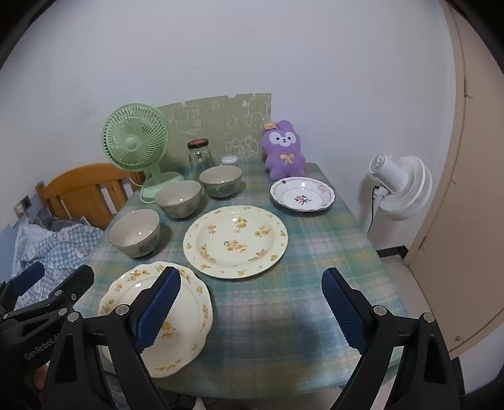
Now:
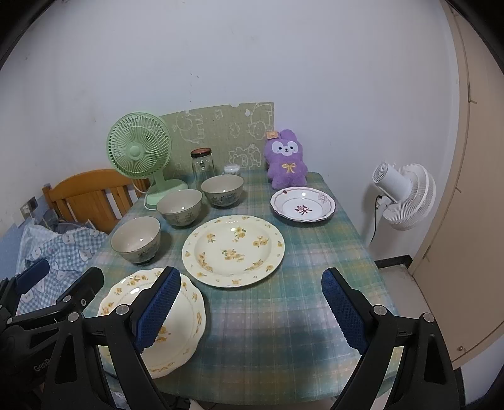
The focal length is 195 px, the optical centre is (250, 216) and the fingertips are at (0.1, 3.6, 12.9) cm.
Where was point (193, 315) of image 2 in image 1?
[199, 309]
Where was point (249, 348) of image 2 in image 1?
[258, 341]
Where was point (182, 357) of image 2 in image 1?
[190, 353]
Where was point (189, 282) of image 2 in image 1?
[192, 275]
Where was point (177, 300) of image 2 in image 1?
[178, 298]
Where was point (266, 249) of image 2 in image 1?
[268, 239]
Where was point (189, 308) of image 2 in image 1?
[194, 302]
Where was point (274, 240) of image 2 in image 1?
[277, 230]
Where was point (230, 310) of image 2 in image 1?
[236, 302]
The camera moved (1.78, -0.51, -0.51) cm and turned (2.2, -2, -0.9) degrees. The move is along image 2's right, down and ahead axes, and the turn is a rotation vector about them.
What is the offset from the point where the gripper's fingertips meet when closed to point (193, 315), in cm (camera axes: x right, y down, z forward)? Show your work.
In image 1: (199, 309)
Lens distortion: too large to triangulate
Estimated depth ≈ 26.9 cm
Right of the camera ≈ -8.9 cm
Down from the camera ≈ 15.6 cm
From the fingertips = (right, down, depth) − fingertips = (-8.9, 15.6, 26.9) − (0.1, 3.6, 12.9) = (-9.0, 12.0, 14.0) cm
Between the fingers? no
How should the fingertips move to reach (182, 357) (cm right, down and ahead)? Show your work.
In image 1: (190, 353)
Lens distortion: too large to triangulate
Estimated depth ≈ 19.9 cm
Right of the camera ≈ -9.2 cm
Down from the camera ≈ 19.0 cm
From the fingertips = (right, down, depth) − fingertips = (-9.2, 19.0, 19.9) − (0.1, 3.6, 12.9) = (-9.3, 15.4, 7.0) cm
Between the fingers? no
